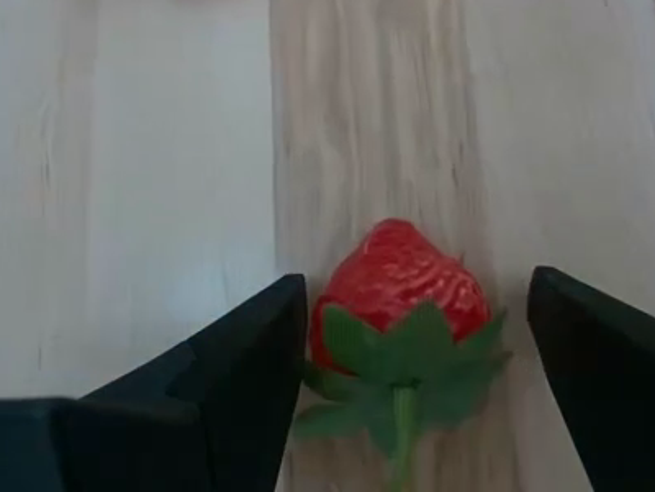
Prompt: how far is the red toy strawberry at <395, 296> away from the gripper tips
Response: I'd put it at 18 millimeters.

